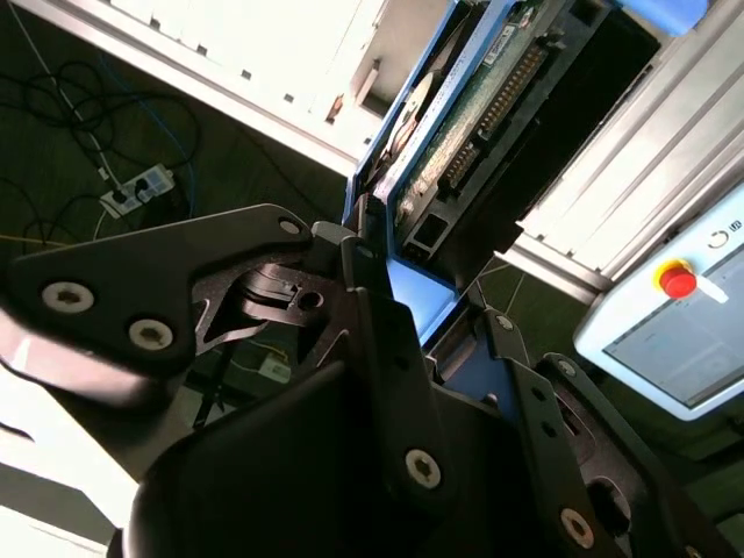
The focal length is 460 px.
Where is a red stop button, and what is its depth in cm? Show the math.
Pixel: (678, 281)
Endpoints: (666, 269), (689, 293)
Span in pixels = √((689 − 666)² + (293 − 269)²) = 33 px
True span ≈ 3.1 cm
Distance = focal length × true span / span in pixels = 460 × 3.1 / 33 = 43.2 cm
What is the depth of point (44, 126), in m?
1.251
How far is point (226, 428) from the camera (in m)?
0.064
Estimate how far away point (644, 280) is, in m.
0.452
